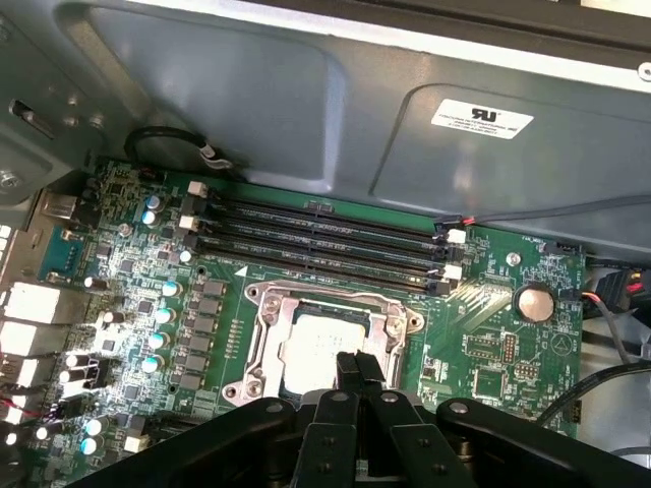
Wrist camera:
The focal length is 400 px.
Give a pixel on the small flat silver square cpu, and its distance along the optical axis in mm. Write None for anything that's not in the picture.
(315, 340), 216 mm
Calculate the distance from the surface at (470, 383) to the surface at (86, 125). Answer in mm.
They're about 238 mm apart.
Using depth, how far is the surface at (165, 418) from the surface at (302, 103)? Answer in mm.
Approximately 172 mm.
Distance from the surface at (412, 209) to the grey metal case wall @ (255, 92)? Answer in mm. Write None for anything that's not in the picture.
Roughly 118 mm.
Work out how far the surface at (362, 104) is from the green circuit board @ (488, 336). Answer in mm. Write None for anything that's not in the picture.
Approximately 155 mm.
